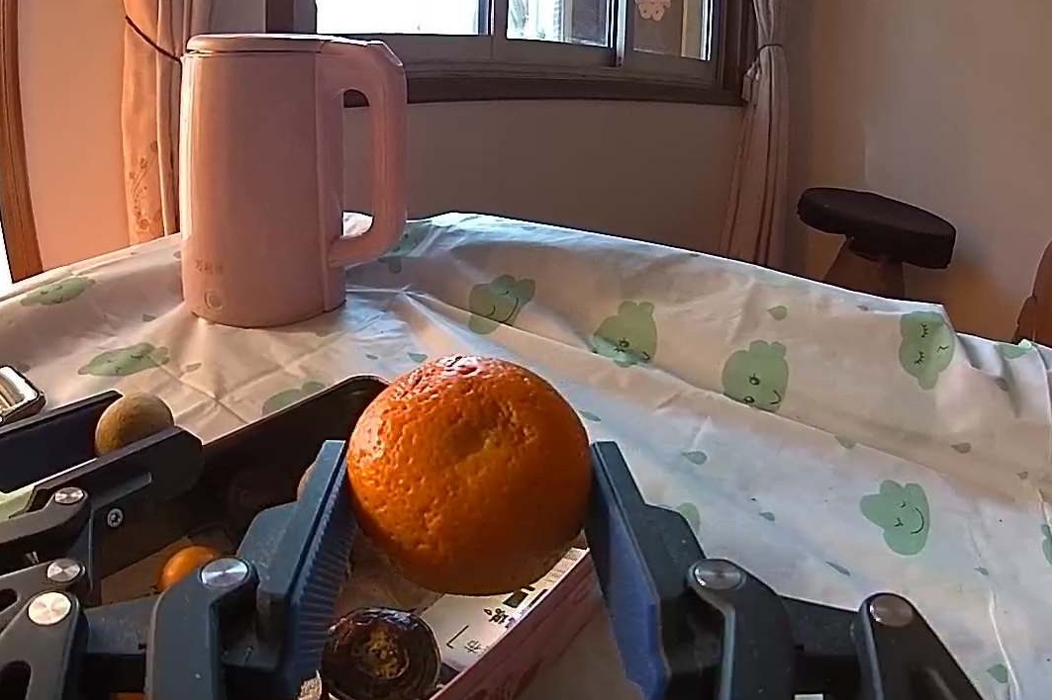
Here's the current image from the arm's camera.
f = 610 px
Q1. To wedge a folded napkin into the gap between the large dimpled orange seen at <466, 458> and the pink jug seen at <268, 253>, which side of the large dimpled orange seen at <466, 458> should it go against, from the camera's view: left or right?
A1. left

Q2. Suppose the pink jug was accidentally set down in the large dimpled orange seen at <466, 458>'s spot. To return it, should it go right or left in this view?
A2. left

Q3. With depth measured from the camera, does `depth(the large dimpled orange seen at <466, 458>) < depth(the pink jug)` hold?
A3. yes

